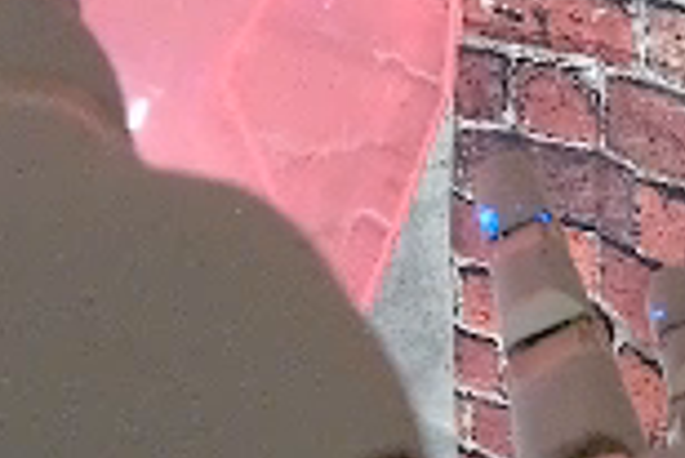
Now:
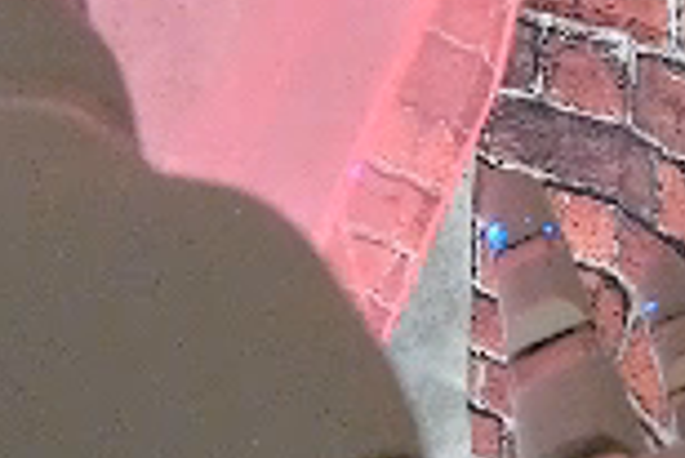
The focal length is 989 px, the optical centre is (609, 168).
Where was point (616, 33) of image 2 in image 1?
[584, 58]
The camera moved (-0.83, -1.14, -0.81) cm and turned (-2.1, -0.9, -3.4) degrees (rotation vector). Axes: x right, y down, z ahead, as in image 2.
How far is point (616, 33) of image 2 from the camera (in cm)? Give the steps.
Same point in image 1: (584, 58)
Lens distortion: small, but non-square pixels can throw off triangulation
Depth: about 81.7 cm
